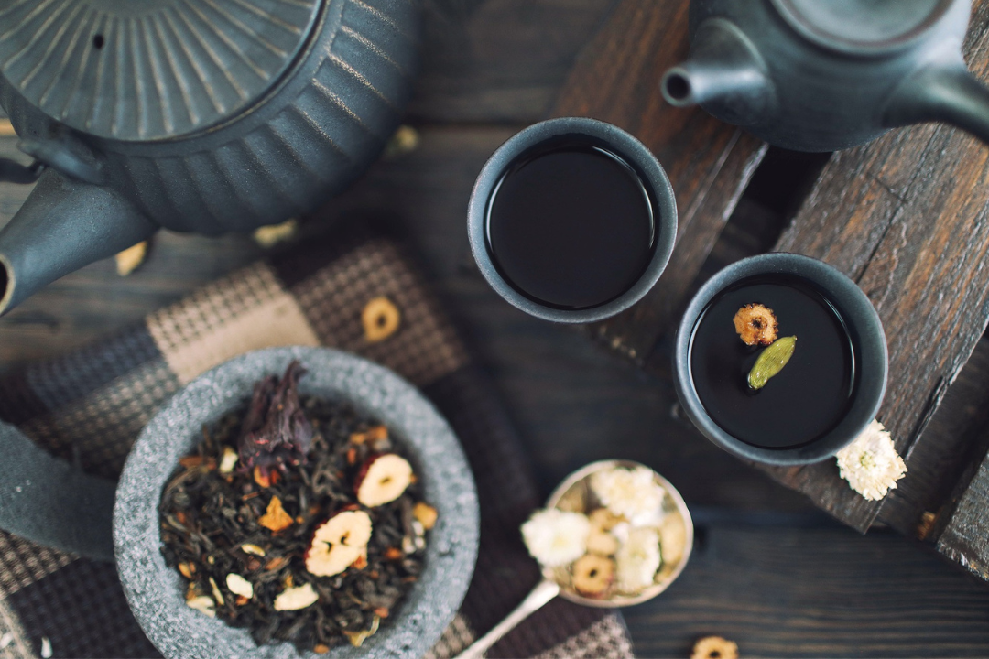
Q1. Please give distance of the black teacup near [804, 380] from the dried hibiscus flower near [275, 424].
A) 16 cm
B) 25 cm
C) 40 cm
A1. A) 16 cm

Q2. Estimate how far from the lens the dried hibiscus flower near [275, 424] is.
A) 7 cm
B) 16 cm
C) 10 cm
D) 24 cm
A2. D) 24 cm

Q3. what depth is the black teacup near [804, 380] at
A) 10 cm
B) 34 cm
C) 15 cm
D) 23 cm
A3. D) 23 cm

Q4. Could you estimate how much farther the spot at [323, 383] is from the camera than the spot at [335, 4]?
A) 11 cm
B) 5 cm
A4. B) 5 cm

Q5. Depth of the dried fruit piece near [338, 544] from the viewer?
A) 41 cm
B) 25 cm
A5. B) 25 cm

